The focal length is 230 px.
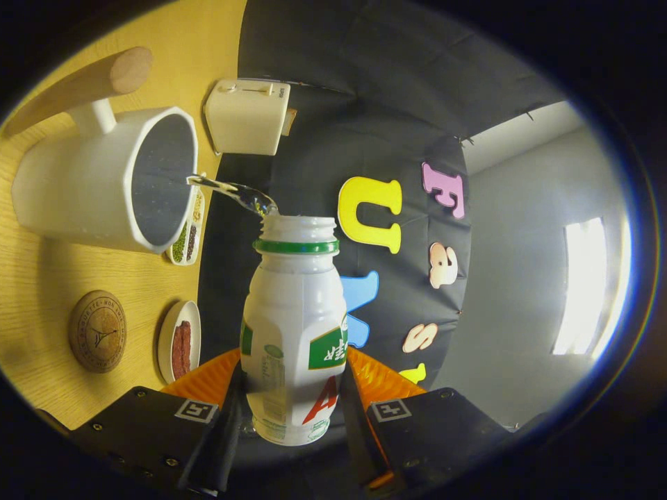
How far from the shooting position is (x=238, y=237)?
728 mm

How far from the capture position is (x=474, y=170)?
196.1cm

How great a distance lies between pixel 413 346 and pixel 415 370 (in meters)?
0.208

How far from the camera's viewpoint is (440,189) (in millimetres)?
1158

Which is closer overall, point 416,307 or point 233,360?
point 233,360

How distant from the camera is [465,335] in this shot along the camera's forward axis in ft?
4.689

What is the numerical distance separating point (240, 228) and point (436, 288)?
0.965m

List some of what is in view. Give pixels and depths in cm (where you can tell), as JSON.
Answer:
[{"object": "white cup", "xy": [103, 184]}, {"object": "wooden table", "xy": [21, 291]}, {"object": "thin clear stream", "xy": [232, 190]}, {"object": "round cork coaster", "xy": [96, 331]}, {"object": "small white plastic bottle", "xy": [295, 326], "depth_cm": 8.7}, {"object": "cream toaster", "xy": [247, 117], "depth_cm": 36.3}]

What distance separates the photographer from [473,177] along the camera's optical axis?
1925 millimetres

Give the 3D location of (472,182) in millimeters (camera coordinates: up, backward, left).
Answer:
(772, -1902, -1429)

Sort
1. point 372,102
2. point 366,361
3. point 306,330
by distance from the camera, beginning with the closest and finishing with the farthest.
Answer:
point 306,330 → point 366,361 → point 372,102

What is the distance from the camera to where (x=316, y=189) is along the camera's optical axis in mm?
854

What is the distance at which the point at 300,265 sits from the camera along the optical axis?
0.093m

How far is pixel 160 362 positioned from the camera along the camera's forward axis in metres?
0.222

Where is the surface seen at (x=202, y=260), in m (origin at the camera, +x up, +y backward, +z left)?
(-0.039, -0.676, 0.437)

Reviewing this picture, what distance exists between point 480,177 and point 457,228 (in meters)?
1.391

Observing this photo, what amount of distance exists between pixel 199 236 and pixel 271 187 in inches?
17.23

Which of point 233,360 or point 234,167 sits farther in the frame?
point 234,167
